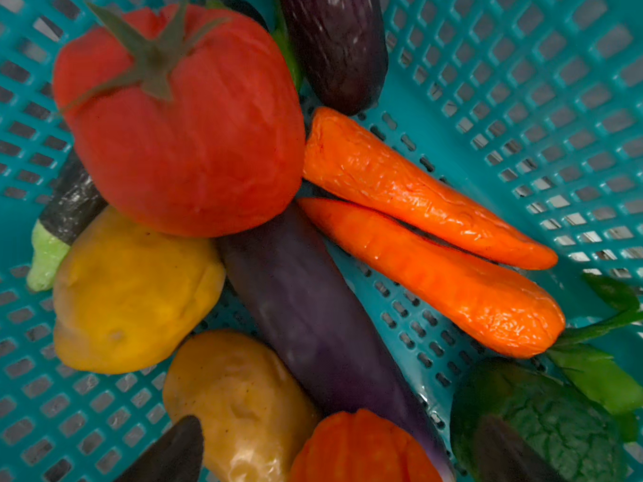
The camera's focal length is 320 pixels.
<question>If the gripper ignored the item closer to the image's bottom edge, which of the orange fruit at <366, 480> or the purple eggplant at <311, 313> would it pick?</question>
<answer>The purple eggplant.</answer>
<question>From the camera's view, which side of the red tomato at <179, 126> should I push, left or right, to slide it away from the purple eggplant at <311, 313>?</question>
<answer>Right.</answer>
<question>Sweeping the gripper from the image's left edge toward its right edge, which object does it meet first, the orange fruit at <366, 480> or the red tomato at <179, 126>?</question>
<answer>The red tomato.</answer>
